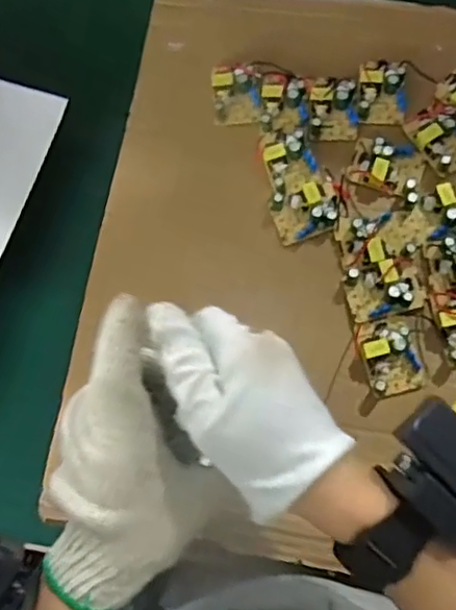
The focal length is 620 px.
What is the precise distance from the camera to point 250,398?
0.286 m

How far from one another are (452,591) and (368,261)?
205mm

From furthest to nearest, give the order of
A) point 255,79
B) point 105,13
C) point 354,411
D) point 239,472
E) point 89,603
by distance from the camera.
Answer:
point 105,13, point 255,79, point 354,411, point 89,603, point 239,472

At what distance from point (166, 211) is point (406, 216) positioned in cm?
17.0

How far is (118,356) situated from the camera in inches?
12.33

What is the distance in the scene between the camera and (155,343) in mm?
308

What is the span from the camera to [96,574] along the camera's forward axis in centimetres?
32.0

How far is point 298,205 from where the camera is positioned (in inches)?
17.11

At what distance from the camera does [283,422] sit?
11.30 inches

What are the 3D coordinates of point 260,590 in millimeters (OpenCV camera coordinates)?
(20, 170, 378)

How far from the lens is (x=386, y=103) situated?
44.9 cm

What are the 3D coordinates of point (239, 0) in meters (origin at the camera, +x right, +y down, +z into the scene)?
(0.009, -0.241, 0.479)

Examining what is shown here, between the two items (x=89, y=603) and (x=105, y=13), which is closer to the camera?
(x=89, y=603)

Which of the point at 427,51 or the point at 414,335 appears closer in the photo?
the point at 414,335

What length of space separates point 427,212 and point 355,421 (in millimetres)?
155

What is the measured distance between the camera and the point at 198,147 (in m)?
0.450

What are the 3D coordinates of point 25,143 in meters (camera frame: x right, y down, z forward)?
(-0.174, -0.139, 0.537)

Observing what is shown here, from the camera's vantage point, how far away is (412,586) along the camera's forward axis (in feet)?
1.017

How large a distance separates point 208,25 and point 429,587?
0.417 m

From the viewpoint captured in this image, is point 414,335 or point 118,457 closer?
point 118,457

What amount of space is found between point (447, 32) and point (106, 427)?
1.250ft

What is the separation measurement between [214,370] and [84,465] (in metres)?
0.084

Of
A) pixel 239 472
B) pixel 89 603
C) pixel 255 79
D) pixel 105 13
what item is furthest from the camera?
pixel 105 13
